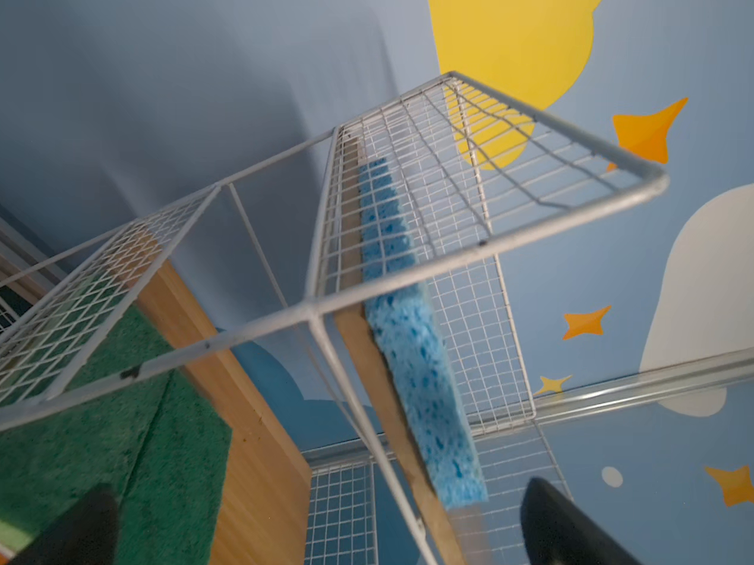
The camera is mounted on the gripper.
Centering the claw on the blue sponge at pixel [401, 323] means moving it 0.8 inches to the right and 1.0 inches up.
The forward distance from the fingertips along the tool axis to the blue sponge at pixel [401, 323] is 0.9 inches.
